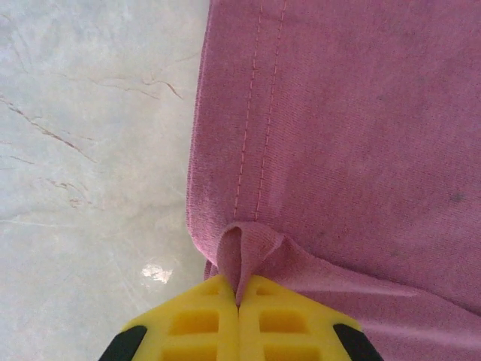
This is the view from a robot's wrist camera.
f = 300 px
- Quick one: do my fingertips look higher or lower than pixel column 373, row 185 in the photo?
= lower
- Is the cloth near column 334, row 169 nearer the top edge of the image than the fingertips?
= yes
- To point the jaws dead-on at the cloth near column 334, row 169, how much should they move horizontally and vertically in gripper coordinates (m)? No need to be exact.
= 0.03 to the right; 0.04 up
